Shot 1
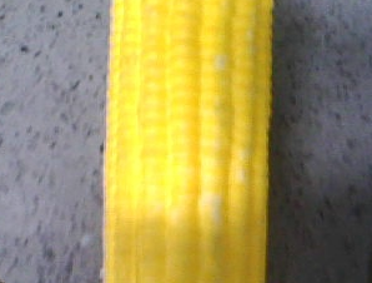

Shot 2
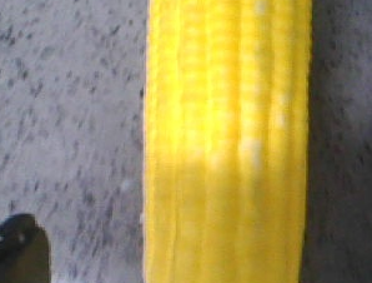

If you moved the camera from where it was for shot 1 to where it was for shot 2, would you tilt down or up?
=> down
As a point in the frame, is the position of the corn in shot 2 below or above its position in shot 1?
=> above
